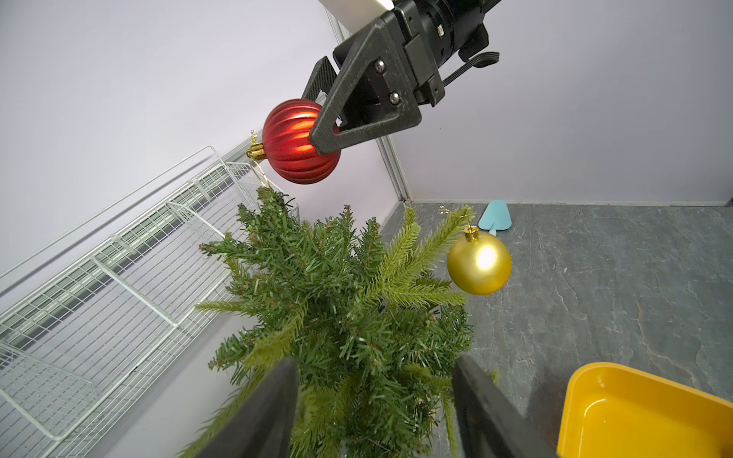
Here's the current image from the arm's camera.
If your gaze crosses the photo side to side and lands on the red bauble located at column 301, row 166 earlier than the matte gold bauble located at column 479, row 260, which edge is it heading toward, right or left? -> right
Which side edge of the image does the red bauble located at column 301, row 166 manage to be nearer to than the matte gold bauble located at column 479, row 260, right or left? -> left
